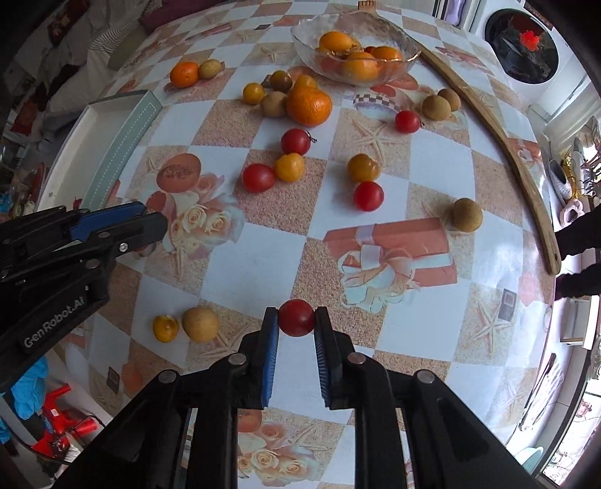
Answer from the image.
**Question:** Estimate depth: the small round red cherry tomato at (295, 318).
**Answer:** Looks like 11.2 centimeters.

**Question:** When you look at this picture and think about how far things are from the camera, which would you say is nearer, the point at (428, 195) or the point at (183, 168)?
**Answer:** The point at (428, 195) sits closer.

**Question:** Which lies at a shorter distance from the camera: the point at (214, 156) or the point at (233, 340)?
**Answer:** It's the point at (233, 340).

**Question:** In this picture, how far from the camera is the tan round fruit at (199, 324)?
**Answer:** Depth: 13.7 centimeters.

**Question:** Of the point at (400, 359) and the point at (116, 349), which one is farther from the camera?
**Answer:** The point at (116, 349), by depth.

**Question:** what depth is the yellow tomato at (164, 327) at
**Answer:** Roughly 14.4 centimeters from the viewpoint.

